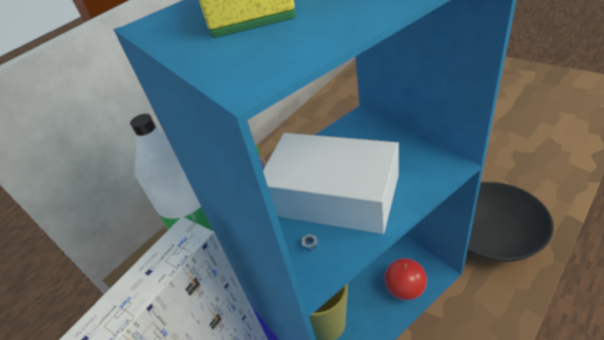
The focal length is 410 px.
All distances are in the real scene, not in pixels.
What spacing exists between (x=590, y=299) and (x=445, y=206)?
46.38 inches

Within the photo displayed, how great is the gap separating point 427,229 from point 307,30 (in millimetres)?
454

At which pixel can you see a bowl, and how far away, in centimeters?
[508, 223], 70.8 centimeters

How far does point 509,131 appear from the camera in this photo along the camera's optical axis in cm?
87.9

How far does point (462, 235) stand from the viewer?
1.950ft

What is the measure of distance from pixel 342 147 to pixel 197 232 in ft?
0.614

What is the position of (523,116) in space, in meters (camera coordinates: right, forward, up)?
(0.480, 0.907, 0.117)

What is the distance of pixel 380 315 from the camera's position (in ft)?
2.042

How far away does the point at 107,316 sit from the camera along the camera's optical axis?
1.217ft

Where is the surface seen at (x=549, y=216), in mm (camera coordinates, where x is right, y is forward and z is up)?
(390, 655, -73)

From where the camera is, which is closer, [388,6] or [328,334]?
[388,6]

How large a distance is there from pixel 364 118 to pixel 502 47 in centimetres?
22.9

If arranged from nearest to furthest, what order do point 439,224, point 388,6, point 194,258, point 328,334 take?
1. point 388,6
2. point 194,258
3. point 328,334
4. point 439,224

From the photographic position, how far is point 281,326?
532mm

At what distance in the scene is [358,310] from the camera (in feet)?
2.082

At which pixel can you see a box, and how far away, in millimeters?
(333, 180), 440 millimeters

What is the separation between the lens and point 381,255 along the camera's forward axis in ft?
2.294

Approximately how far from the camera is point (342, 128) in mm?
588
